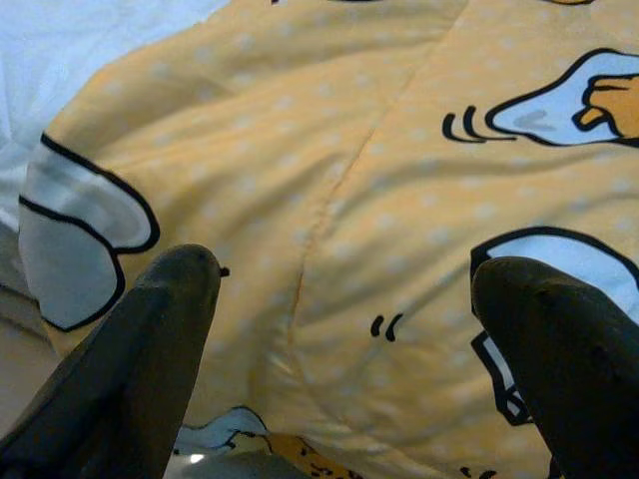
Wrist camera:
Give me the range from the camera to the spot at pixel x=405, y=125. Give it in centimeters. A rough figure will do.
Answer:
26 cm
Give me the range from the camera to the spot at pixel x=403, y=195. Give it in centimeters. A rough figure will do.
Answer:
24 cm
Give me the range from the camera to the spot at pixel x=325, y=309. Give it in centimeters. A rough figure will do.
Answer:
24 cm
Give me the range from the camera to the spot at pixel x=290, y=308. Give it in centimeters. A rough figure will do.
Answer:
25 cm
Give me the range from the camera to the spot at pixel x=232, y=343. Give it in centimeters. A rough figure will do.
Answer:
26 cm
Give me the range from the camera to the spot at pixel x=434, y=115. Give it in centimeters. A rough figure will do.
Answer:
26 cm
